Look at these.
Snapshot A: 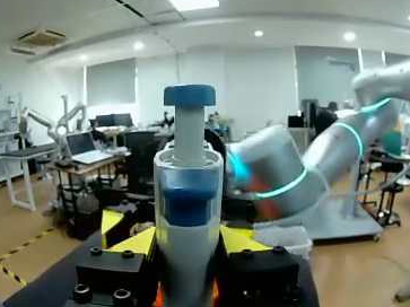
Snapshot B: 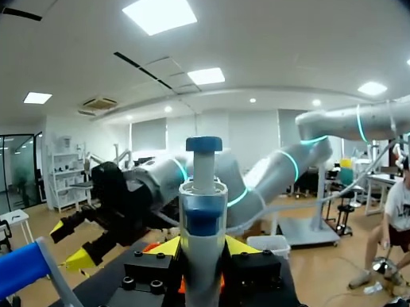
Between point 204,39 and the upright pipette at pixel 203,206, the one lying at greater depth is point 204,39.
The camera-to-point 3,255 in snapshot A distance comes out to 1.45 m.
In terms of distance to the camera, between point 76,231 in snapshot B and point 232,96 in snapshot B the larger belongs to point 232,96 in snapshot B.
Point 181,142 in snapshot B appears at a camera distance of 5.65 m.
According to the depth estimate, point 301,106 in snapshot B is 4.35 m from the camera.
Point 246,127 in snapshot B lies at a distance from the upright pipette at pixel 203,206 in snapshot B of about 5.20 m.
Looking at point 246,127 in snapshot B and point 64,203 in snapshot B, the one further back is point 246,127 in snapshot B.
